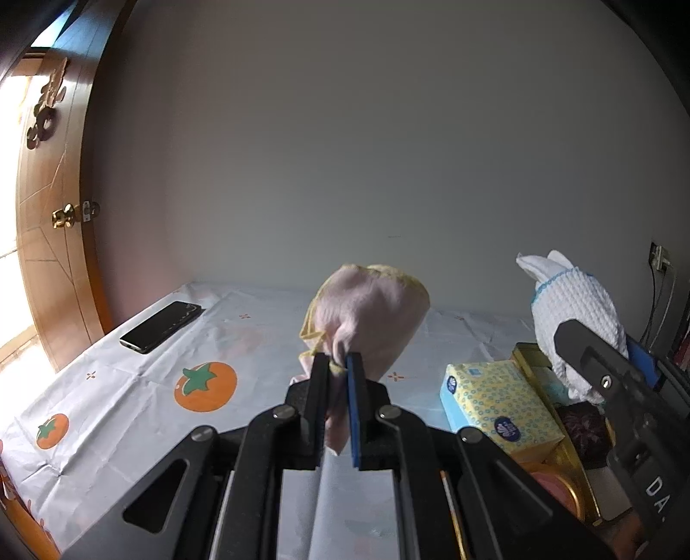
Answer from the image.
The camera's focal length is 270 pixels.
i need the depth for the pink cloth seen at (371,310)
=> 13.0 cm
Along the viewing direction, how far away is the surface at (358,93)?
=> 38.7 cm
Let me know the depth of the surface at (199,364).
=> 30.4 cm
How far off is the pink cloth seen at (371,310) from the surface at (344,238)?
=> 38.4 cm
